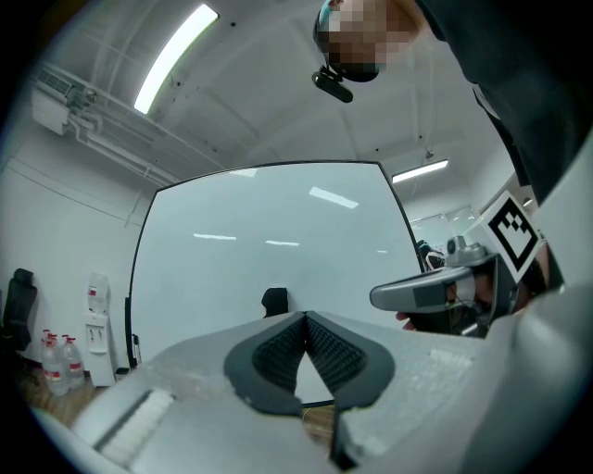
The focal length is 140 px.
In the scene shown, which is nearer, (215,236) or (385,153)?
(215,236)

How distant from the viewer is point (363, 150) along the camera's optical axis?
97.55 inches

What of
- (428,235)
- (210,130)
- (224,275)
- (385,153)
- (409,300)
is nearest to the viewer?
(409,300)

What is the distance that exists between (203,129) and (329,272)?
2896 mm

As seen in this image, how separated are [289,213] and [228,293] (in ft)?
1.068

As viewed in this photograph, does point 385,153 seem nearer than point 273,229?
No

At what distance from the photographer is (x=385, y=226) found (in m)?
0.458

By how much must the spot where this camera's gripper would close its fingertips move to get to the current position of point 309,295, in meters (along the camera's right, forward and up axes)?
(0.024, 0.268, -0.111)

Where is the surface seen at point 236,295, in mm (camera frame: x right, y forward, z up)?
(-184, 379, -173)

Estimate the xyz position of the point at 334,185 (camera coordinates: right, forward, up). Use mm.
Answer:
(140, 523, 206)

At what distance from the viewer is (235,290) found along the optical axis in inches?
15.18

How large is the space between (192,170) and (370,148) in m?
3.594

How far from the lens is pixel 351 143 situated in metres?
2.320

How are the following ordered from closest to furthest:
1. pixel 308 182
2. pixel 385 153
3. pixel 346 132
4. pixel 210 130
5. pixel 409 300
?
1. pixel 409 300
2. pixel 308 182
3. pixel 210 130
4. pixel 346 132
5. pixel 385 153

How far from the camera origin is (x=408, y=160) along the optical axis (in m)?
2.603

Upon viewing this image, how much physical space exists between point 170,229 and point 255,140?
7.956 feet

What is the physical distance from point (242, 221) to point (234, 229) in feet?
0.120

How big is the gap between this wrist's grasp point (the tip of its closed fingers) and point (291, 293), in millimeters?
293

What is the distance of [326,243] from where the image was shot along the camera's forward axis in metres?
0.436

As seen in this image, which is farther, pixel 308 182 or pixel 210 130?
pixel 210 130

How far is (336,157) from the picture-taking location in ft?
8.690

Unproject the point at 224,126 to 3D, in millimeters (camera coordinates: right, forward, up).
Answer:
(-1225, 1794, 1856)

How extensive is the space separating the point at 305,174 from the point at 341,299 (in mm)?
481

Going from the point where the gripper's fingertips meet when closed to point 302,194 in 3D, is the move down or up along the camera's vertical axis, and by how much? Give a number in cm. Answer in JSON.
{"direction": "up", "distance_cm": 21.4}

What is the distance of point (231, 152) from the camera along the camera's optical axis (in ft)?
7.533

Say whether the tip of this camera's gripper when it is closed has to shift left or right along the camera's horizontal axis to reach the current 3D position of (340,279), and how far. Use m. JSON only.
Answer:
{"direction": "right", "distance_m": 0.115}

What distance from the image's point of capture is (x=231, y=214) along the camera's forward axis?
1.581 feet
